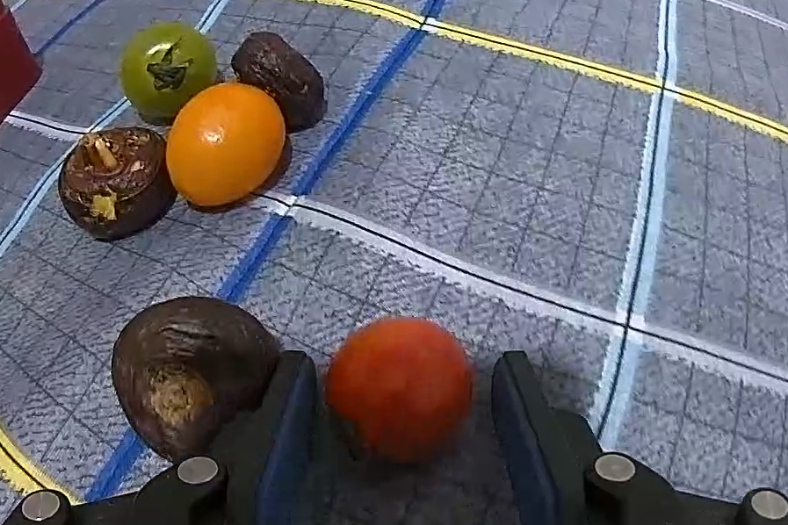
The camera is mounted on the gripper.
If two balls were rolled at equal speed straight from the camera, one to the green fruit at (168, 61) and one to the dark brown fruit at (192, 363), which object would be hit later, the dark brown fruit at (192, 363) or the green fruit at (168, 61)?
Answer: the green fruit
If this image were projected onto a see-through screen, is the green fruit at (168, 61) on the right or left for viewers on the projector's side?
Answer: left
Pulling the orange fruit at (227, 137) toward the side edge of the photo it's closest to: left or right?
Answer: left
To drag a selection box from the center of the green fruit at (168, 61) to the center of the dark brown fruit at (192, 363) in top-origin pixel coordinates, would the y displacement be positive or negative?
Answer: positive
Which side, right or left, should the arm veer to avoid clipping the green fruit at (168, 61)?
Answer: right
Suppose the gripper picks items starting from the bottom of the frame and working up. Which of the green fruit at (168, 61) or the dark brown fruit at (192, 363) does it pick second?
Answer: the green fruit
